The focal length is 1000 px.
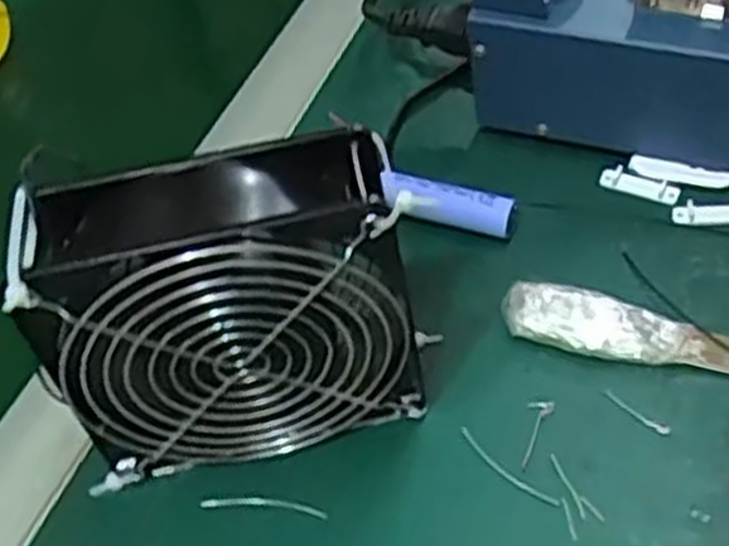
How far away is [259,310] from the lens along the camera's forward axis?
0.332 metres

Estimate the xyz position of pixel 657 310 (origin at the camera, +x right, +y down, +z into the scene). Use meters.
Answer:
(0.121, 0.016, 0.403)

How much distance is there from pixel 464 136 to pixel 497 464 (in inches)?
7.20

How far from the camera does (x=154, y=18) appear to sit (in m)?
1.166

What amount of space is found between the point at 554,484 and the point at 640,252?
0.116m

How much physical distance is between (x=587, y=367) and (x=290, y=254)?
0.474 feet

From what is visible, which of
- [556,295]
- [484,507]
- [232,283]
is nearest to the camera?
[232,283]

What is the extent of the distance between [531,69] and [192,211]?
18.7cm

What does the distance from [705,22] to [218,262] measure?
232 millimetres

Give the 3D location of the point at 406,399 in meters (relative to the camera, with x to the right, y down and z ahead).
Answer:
(0.017, 0.049, 0.389)

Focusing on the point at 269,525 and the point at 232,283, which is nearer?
the point at 232,283

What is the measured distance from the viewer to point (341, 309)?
1.101 feet

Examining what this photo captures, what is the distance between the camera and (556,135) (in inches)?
18.50

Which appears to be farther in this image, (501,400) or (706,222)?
(706,222)

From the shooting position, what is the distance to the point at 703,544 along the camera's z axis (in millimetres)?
343

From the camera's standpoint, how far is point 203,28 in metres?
1.183

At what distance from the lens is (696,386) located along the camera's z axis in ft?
1.256

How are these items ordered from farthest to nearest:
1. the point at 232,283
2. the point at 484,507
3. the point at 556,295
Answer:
the point at 556,295 → the point at 484,507 → the point at 232,283

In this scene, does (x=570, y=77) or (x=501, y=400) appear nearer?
(x=501, y=400)

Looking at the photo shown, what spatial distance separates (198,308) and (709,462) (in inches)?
7.62

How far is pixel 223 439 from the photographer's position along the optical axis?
1.239ft

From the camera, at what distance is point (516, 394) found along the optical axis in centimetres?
39.3

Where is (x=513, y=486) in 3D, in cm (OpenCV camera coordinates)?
(5.6, 7.9, 37.0)
